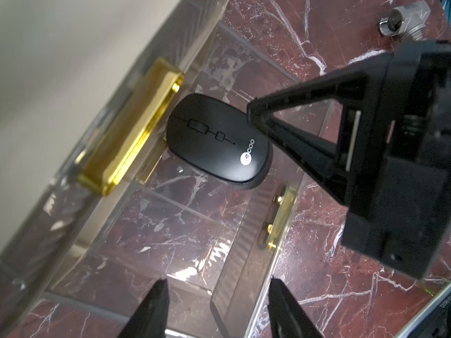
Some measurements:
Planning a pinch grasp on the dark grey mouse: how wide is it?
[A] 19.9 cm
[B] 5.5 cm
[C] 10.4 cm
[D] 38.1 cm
B
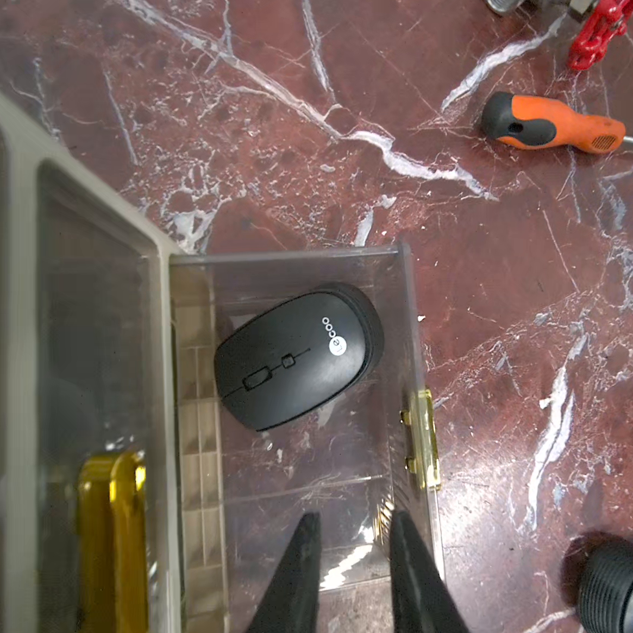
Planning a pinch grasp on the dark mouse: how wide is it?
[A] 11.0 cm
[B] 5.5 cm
B
